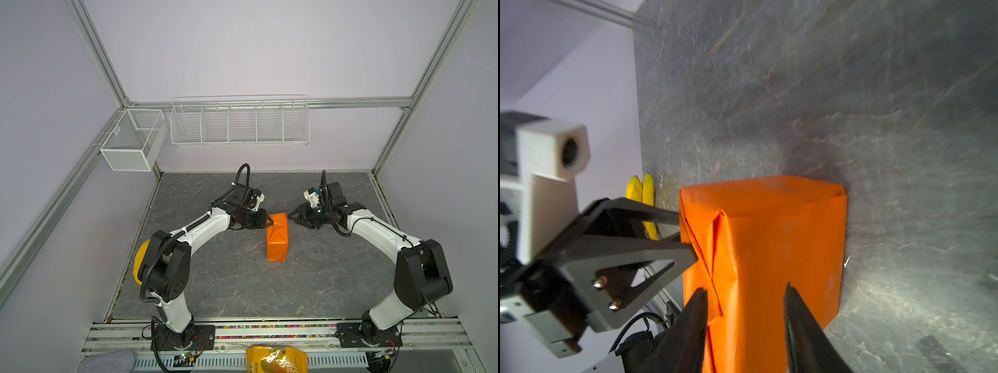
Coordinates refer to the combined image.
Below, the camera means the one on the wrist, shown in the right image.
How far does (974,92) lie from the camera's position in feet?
0.43

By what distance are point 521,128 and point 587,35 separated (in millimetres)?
643

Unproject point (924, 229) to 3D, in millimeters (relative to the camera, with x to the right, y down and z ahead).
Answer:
(131, 30, 159)

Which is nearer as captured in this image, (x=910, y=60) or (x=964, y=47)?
(x=964, y=47)

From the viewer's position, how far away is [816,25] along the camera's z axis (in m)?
0.20

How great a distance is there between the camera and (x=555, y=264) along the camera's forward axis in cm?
13.2

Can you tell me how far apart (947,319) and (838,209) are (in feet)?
0.33

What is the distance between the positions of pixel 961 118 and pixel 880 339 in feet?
0.59

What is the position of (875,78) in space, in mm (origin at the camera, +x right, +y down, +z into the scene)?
(103, -83, 169)

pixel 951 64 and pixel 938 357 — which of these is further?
pixel 938 357

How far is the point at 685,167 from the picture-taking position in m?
0.43

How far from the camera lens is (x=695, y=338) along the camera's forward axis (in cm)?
7.5

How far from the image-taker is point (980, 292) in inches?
5.62

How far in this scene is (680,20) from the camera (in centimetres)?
38.2

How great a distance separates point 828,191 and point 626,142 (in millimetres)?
641

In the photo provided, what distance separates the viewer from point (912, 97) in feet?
0.51

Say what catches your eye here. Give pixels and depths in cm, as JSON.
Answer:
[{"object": "paper", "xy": [779, 246], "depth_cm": 13.7}]

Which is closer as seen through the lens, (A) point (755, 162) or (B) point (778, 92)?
(B) point (778, 92)
